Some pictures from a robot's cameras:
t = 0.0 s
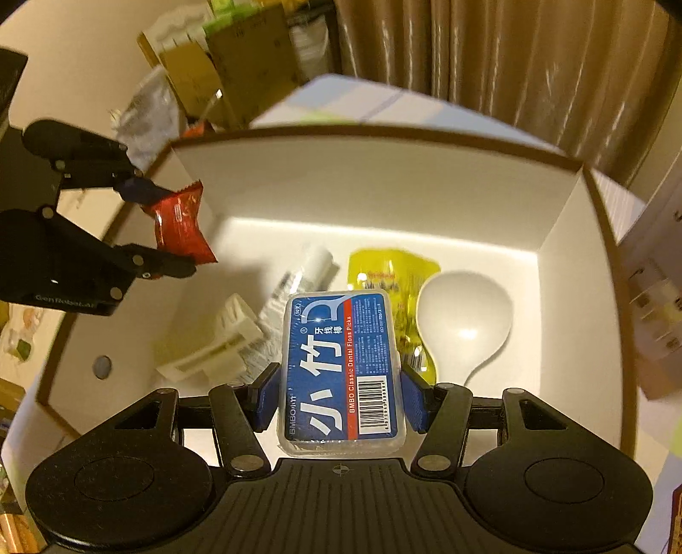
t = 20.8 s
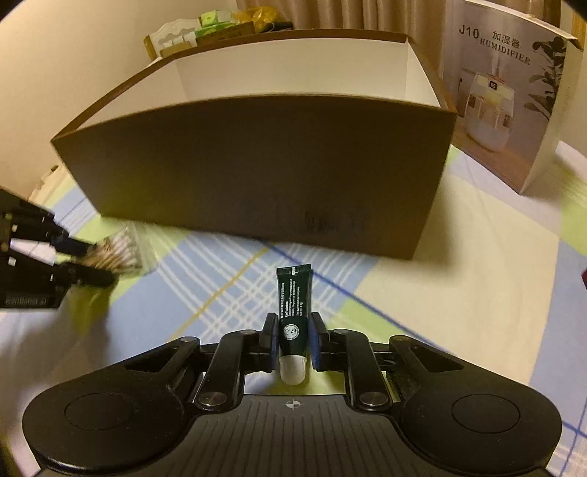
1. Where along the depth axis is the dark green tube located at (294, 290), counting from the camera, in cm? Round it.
15
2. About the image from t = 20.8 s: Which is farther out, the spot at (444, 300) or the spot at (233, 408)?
spot at (444, 300)
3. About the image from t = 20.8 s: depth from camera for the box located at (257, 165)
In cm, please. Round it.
16
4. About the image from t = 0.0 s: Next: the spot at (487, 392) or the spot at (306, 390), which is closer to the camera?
spot at (306, 390)
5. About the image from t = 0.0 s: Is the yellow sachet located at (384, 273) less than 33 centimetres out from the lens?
Yes
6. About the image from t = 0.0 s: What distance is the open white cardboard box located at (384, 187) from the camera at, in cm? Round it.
24
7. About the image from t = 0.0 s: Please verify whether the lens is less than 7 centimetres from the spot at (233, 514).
Yes
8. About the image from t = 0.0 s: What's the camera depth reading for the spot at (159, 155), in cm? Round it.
23
